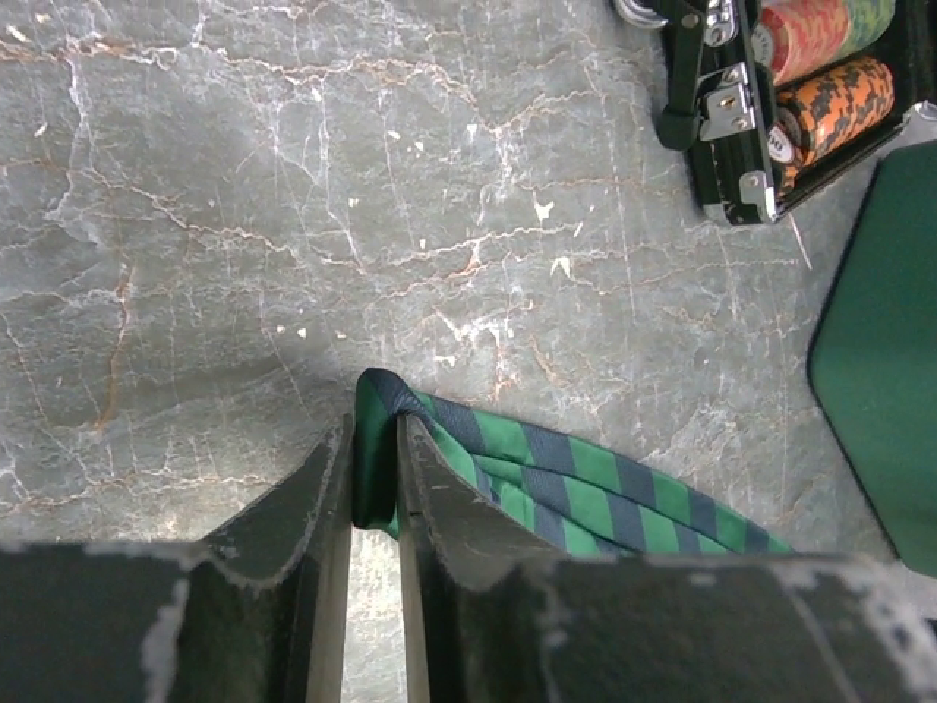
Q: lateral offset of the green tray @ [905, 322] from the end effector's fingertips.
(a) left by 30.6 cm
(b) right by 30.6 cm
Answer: b
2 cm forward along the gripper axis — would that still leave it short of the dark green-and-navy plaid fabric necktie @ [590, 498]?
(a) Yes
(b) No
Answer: a
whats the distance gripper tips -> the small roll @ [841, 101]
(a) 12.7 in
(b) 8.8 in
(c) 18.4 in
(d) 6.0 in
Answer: a
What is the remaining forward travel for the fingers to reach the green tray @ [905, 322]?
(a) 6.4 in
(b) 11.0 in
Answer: a
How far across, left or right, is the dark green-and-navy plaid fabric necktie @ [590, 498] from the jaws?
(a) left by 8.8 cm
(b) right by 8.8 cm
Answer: b
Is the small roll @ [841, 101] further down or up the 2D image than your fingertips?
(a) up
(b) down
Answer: a
